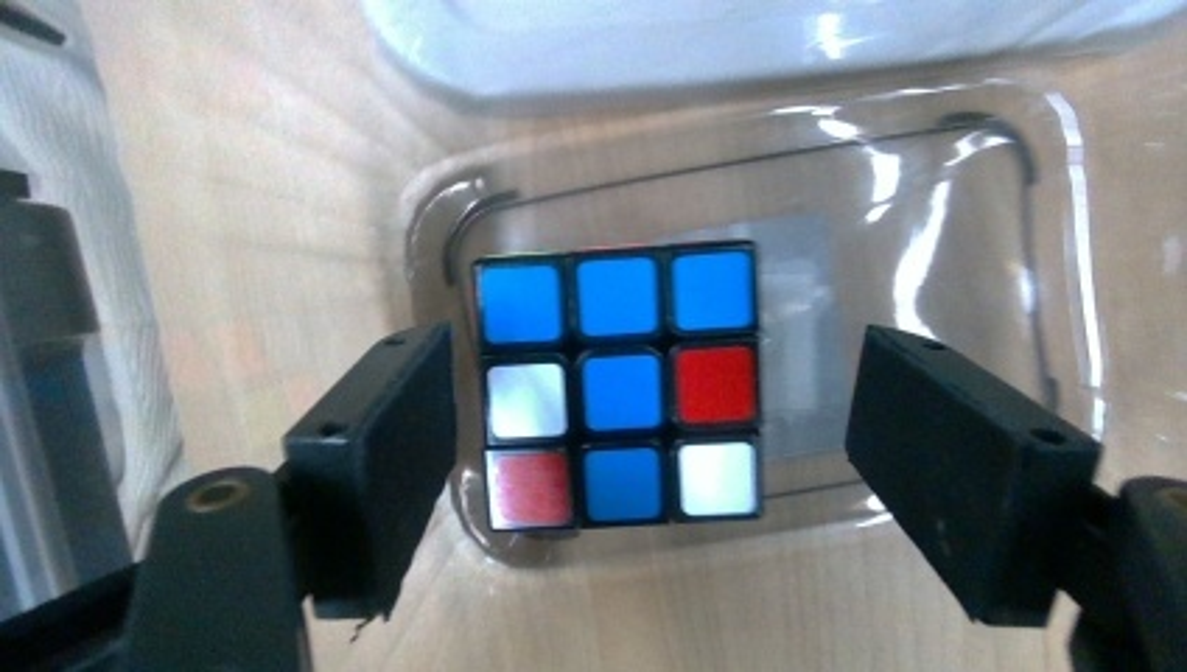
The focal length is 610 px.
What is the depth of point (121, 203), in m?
0.177
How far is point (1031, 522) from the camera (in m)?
0.071
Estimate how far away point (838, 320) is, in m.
0.180
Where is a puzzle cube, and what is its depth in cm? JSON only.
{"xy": [617, 382], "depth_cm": 12.1}
